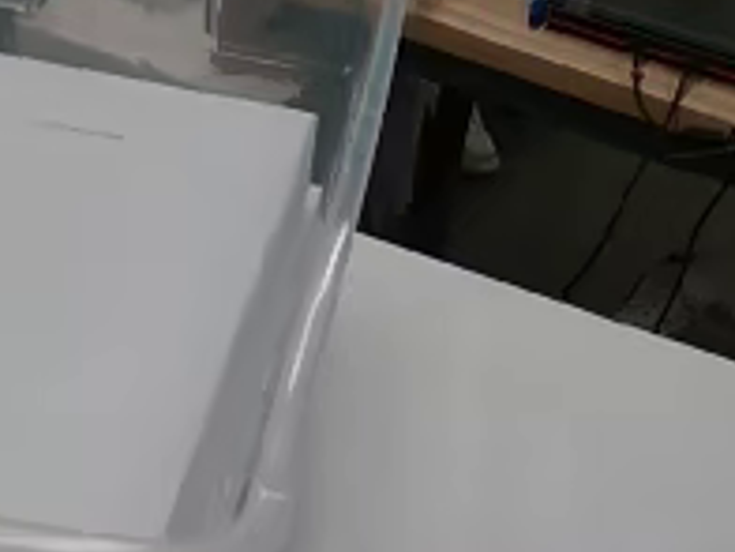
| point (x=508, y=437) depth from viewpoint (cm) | 58.0 |
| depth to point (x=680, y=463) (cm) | 57.9 |
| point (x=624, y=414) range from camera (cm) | 60.2 |
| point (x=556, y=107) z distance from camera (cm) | 116.4 |
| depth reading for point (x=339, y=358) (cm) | 61.4 |
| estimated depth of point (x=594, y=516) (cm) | 54.4 |
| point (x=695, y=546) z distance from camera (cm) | 53.6 |
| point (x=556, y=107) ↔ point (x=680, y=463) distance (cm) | 64.6 |
